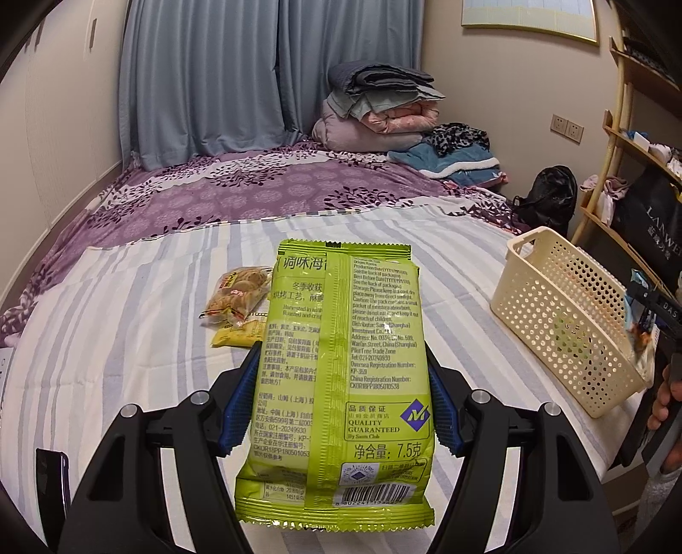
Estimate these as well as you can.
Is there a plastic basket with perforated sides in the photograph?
Yes, a cream-coloured basket with perforated sides is on the right.
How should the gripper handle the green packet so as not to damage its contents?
The gripper should hold the packet by its sides with light, even pressure, as squeezing it firmly could crush what is inside.
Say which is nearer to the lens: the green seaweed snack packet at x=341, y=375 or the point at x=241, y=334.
The green seaweed snack packet
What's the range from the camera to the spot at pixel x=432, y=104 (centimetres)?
115 centimeters
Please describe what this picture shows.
The picture shows a black gripper holding a green food packet above a bed with striped and purple floral coverings, with folded bedding, blue curtains, a basket and a wooden shelf around it.
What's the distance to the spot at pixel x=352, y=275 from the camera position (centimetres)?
11 centimeters
